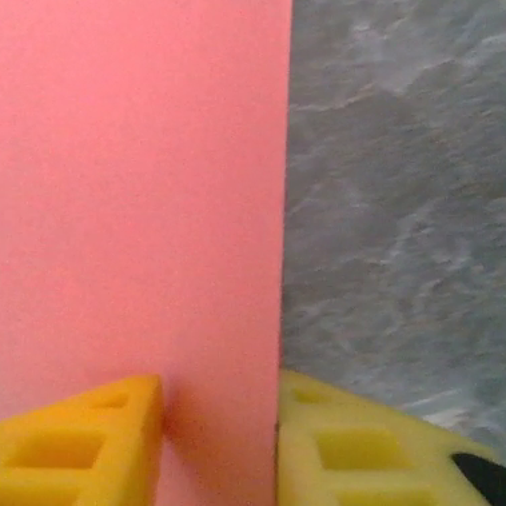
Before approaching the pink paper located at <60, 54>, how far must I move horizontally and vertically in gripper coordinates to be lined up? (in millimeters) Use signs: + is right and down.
[-28, -54]
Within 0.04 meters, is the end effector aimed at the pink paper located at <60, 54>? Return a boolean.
false
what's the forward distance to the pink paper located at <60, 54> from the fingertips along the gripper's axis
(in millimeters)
35
